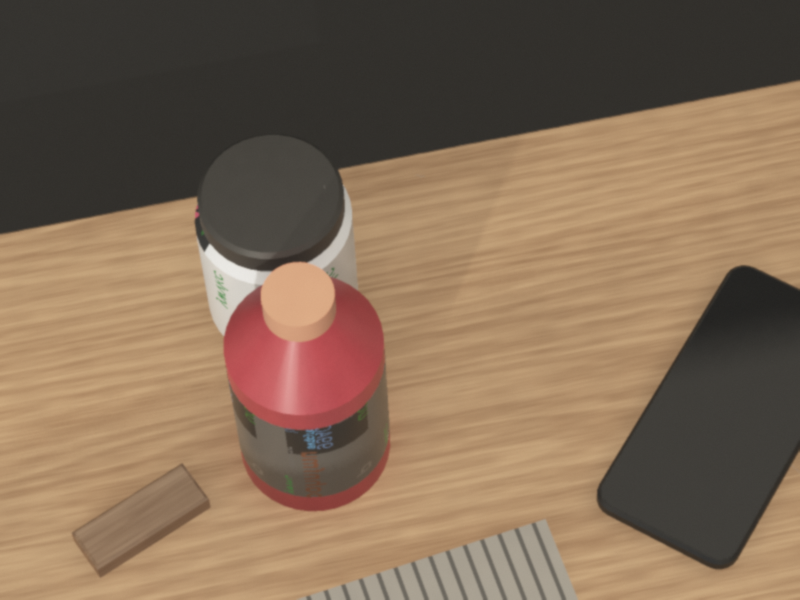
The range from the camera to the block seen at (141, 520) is 1.15 m.
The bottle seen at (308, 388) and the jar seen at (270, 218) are 0.09 m apart.
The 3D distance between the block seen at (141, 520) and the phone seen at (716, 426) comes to 0.26 m.
